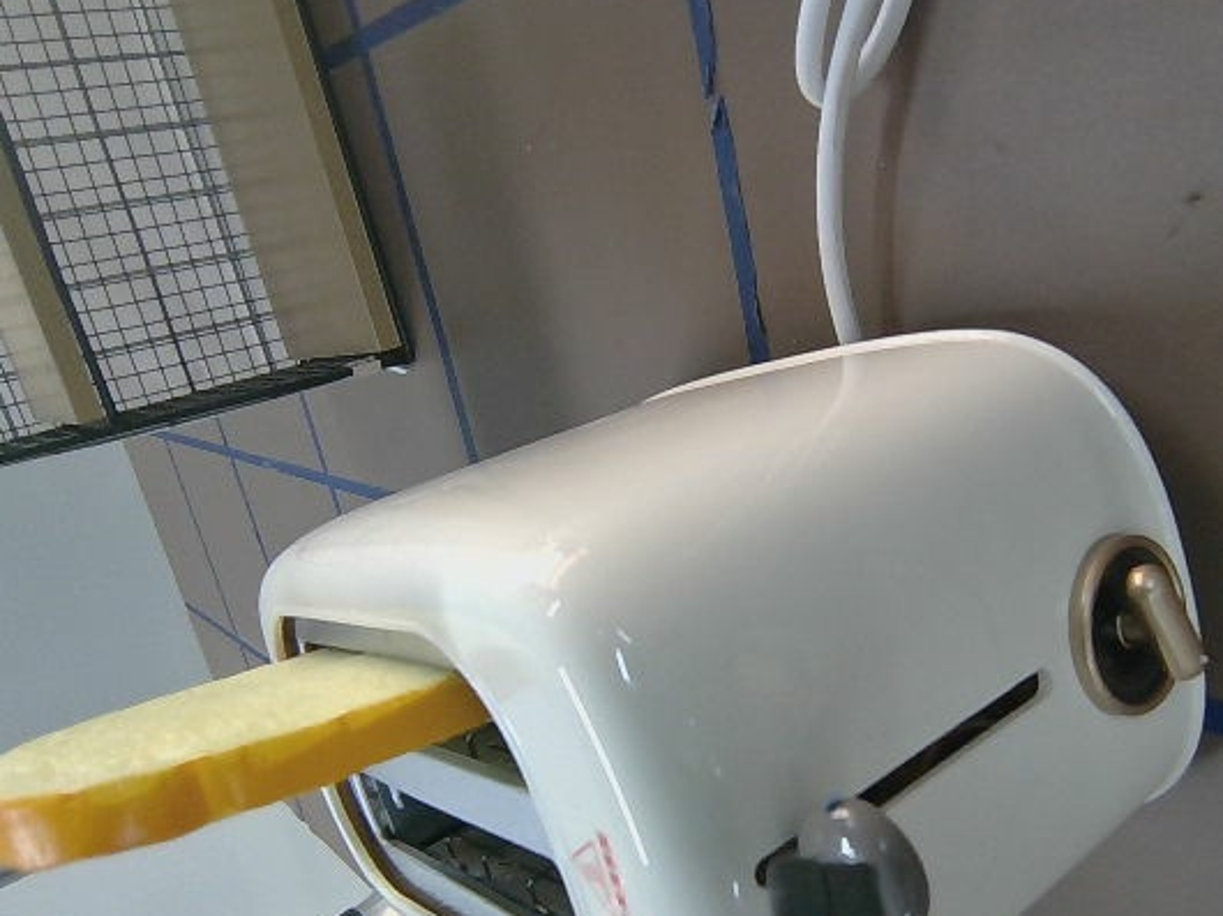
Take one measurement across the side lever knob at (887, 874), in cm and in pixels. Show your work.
True size ≈ 2.2 cm
Opposite edges: (819, 814), (928, 910)
Size in the image = sqrt((928 - 819)^2 + (910 - 814)^2) = 145 px
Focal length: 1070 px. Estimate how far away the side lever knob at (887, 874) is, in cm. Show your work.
Distance from the camera = focal length * true size / size in the image = 1070 * 2.2 / 145 = 16.2 cm
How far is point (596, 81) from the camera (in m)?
0.371
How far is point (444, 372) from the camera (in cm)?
54.8
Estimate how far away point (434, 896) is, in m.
0.299
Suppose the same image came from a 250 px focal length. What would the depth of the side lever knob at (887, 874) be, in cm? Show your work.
Distance from the camera = focal length * true size / size in the image = 250 * 2.2 / 145 = 3.8 cm
